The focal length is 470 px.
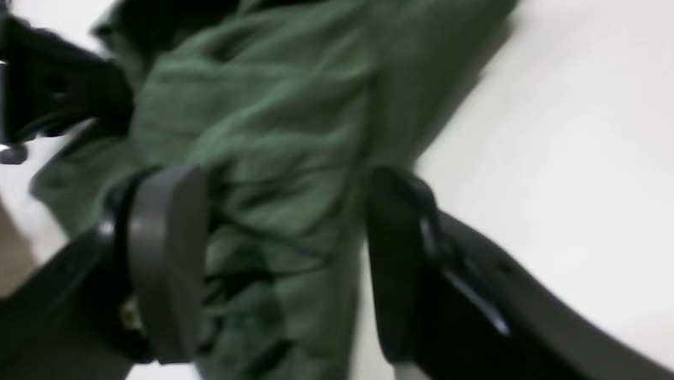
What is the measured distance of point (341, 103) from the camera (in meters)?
0.177

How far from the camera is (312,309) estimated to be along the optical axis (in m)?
0.171

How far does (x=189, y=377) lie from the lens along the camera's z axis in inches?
8.36

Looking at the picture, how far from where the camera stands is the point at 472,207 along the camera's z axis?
7.32 inches

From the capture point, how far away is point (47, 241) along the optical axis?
313 millimetres

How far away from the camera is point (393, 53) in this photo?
18.1cm

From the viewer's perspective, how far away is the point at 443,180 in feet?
0.635

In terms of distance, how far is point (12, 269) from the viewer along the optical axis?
1311 millimetres
